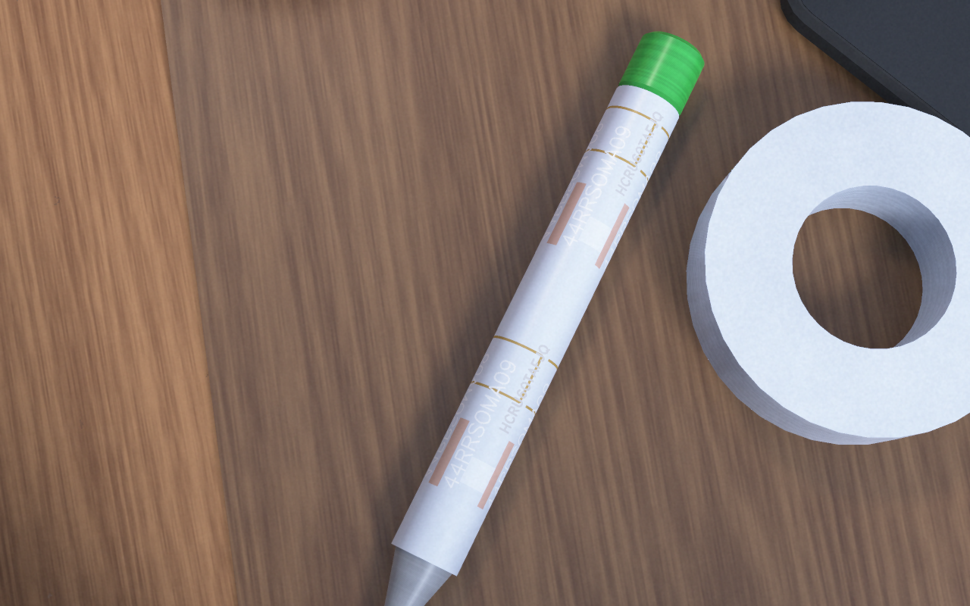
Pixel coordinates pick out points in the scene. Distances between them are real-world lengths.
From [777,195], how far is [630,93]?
0.117 ft

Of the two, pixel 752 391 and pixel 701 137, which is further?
pixel 701 137

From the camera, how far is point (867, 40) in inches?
11.92

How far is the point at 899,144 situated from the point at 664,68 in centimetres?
4.8

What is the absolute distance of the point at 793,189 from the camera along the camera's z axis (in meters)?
0.28

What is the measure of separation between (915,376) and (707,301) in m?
0.04

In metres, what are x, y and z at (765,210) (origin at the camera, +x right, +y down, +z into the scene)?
(0.054, -0.018, 0.284)

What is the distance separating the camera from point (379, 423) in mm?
293

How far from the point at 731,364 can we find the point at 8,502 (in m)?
0.14

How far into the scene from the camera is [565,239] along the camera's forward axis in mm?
287

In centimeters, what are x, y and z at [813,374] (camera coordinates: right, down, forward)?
(6.2, 1.4, 28.0)

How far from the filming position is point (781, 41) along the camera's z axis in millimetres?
310

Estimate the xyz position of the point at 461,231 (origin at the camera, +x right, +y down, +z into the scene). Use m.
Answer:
(-0.005, -0.015, 0.300)

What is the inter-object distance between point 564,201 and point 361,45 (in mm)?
55

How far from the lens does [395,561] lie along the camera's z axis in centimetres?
27.9

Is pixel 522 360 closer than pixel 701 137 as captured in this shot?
Yes

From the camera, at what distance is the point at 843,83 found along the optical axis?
310 millimetres

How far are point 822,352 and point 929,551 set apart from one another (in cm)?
4.9

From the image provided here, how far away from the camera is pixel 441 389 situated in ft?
0.97

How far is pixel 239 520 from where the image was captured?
0.946 ft
